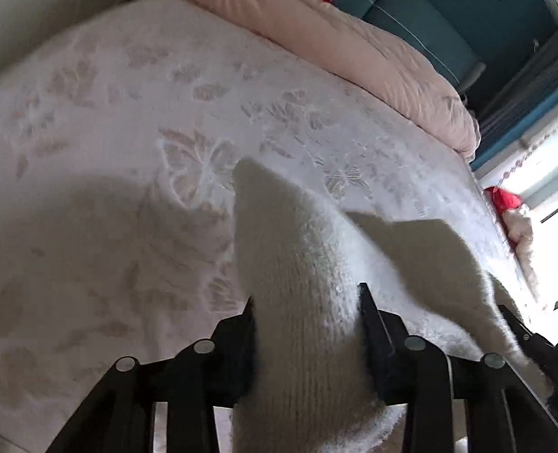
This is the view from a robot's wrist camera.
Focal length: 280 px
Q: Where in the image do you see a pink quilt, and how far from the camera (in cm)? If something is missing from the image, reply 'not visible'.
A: column 331, row 34, 73.7 cm
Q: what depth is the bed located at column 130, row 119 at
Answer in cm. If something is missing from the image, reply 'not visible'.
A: I'd estimate 30.3 cm.
